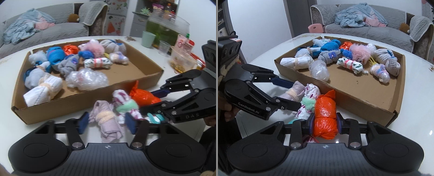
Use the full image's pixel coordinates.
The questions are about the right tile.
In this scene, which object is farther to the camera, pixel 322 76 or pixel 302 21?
pixel 302 21

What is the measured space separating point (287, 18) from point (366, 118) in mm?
1723

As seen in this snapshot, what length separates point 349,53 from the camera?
24.0 centimetres

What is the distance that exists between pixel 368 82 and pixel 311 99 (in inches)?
5.19

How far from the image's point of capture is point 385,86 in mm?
196

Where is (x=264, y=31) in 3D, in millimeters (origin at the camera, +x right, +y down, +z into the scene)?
(-832, -854, 1010)

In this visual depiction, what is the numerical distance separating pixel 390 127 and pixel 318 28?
1350 mm

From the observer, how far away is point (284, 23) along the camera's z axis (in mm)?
1196

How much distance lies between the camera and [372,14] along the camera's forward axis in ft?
3.31

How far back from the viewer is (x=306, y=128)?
0.311ft

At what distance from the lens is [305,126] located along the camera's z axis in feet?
0.32

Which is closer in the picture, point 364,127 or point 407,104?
point 364,127

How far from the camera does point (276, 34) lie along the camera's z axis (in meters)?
1.18

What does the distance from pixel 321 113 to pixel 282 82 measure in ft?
0.39

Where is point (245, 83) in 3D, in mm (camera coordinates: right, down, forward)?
(-126, -15, 122)

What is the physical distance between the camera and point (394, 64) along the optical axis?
7.31 inches

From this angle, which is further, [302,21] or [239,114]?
[302,21]
